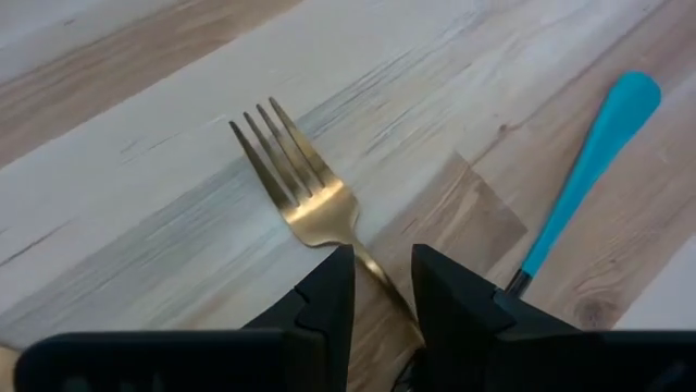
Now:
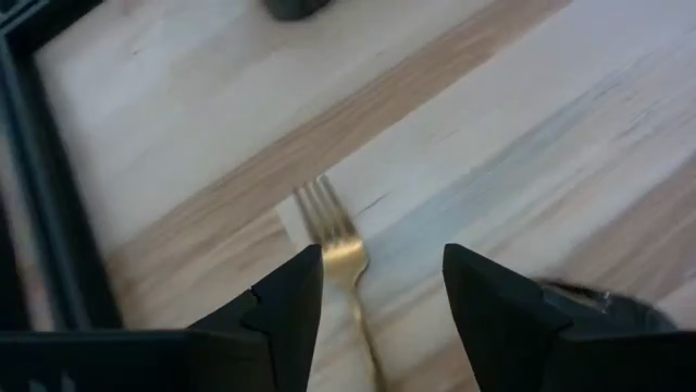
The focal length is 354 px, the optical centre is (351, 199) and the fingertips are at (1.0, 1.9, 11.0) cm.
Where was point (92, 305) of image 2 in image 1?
out of view
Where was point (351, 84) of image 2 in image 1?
[15, 62]
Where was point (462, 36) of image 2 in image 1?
[193, 12]
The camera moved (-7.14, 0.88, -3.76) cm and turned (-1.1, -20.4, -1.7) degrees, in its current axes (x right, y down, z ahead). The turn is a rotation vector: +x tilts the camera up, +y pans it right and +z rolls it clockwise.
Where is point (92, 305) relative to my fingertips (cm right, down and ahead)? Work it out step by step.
Same point in image 1: out of view, so can't triangulate
Depth: about 18.7 cm
Right of the camera: about -13.9 cm
Down from the camera: about 5.7 cm
Offset = (right, down, depth) - fingertips = (-13.9, 5.7, 18.7) - (1.0, 1.9, 11.0) = (-14.9, 3.8, 7.7) cm
Is that point where the fingertips would close? no
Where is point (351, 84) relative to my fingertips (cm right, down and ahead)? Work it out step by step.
Same point in image 1: (15, 62)
Lens distortion: small
Without the rotation = (15, 62) rotated by (1.1, 20.4, 1.7) degrees = (202, 78)
Parallax in x = 202 - 351 = -149 px
Pixels from centre = 202 - 351 = -149 px
Depth = (focal length * move right - pixels from centre * move ahead) / parallax = (354 * (-7.14) - (-149) * (-3.76)) / (-149) = (-2527.56 - 560.24) / (-149) = -3087.8 / (-149) = 20.7 cm
Right of the camera = (x - centre x) * depth / focal length = (351 - 351) * 20.7 / 354 = 0.0 cm
Down from the camera = (y - centre y) * depth / focal length = (84 - 199) * 20.7 / 354 = -6.7 cm
Offset = (right, down, depth) - fingertips = (0.0, -6.7, 20.7) - (1.0, 1.9, 11.0) = (-1.0, -8.6, 9.7) cm
Is that point where the fingertips would close? no
